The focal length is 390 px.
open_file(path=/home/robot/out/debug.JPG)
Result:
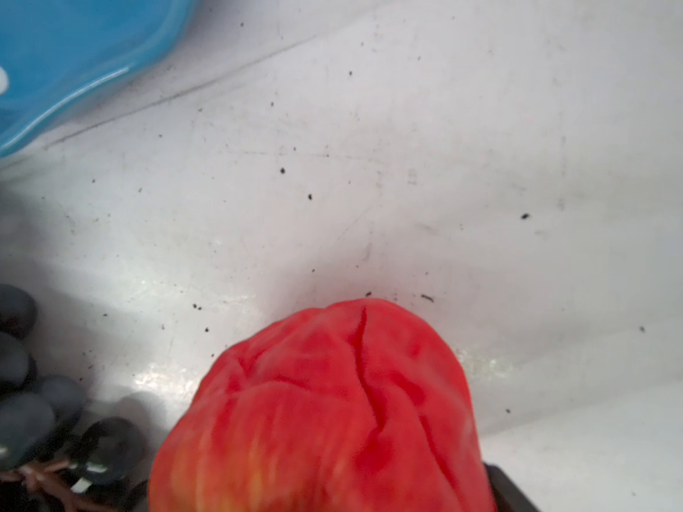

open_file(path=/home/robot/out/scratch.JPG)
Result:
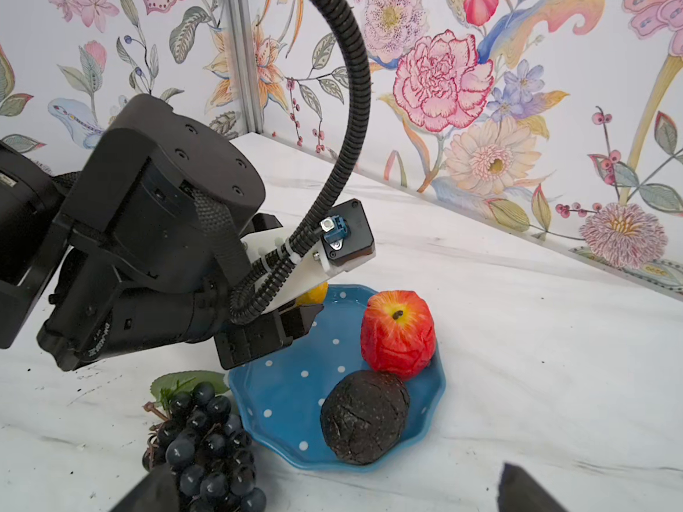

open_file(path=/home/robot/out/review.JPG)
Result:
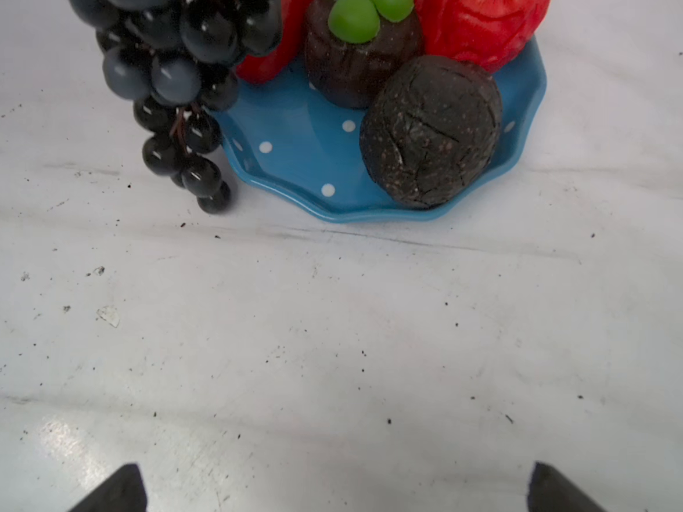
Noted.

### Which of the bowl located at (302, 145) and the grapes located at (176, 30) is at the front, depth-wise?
The grapes.

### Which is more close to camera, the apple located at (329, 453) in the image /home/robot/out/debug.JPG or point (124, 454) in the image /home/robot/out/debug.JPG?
It's the apple located at (329, 453) in the image /home/robot/out/debug.JPG.

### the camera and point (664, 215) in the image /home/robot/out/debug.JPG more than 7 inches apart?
no

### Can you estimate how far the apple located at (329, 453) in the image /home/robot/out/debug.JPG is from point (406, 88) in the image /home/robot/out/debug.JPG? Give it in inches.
Looks like 3.6 inches.

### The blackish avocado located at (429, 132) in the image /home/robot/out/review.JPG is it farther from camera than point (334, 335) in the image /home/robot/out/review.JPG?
no

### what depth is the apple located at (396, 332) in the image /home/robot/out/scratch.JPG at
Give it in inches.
Roughly 12.8 inches from the viewpoint.

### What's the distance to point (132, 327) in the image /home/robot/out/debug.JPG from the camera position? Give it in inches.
That's 4.9 inches.

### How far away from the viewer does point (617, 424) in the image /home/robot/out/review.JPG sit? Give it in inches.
Depth: 7.2 inches.

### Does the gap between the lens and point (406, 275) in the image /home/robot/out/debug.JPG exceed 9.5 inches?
no

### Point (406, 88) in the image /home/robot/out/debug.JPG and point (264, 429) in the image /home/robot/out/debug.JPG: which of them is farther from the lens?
That would be point (406, 88) in the image /home/robot/out/debug.JPG.

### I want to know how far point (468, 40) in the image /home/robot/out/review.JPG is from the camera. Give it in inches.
Looks like 7.7 inches.

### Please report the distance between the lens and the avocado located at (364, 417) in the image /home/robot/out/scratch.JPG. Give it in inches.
Roughly 10.8 inches.

